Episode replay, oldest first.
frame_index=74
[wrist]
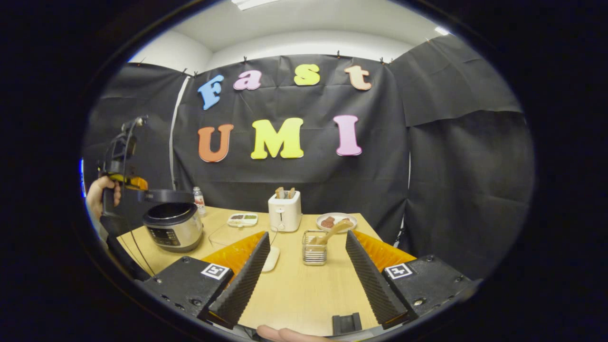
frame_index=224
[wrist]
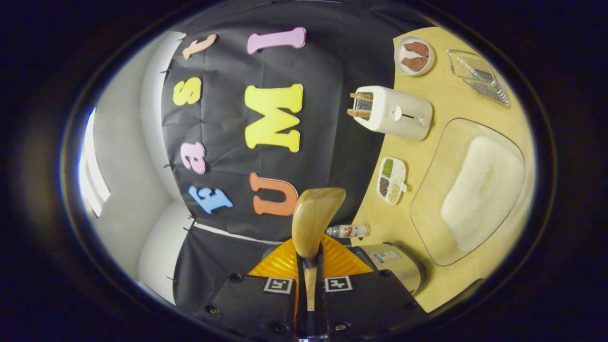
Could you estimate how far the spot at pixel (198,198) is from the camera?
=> The spot at pixel (198,198) sits about 0.834 m away.
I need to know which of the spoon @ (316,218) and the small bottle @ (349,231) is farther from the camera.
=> Farther: the small bottle
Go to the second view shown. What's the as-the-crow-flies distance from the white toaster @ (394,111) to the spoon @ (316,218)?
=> I'd say 0.319 m.
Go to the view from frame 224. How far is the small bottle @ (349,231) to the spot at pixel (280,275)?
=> About 0.549 m apart.
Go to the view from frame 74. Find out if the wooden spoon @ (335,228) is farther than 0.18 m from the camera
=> Yes
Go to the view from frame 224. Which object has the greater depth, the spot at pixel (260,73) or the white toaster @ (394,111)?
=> The spot at pixel (260,73) is farther.
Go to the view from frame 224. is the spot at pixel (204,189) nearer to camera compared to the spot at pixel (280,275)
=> No
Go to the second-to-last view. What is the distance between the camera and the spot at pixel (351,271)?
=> The depth is 0.348 m.
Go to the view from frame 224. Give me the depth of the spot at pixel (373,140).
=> I'd estimate 0.629 m.
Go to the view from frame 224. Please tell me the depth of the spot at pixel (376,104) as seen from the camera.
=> It's roughly 0.298 m from the lens.
